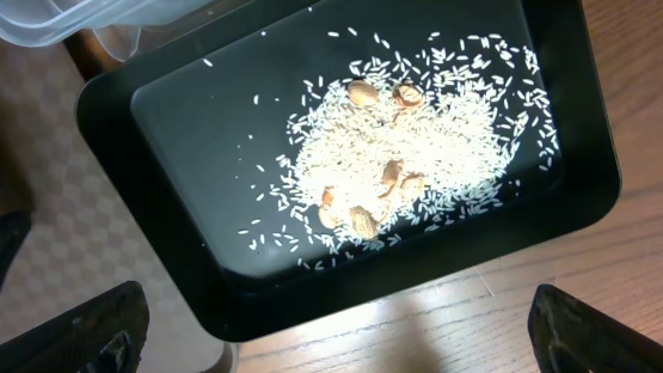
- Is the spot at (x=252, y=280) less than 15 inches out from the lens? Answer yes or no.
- yes
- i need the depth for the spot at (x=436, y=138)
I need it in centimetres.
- about 24.6 centimetres
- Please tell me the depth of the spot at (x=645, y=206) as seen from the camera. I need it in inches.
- about 10.3 inches
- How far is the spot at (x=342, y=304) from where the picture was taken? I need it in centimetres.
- about 25.3 centimetres
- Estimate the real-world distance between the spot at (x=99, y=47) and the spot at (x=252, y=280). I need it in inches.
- about 7.4 inches
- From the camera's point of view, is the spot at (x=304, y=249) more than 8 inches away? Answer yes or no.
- yes
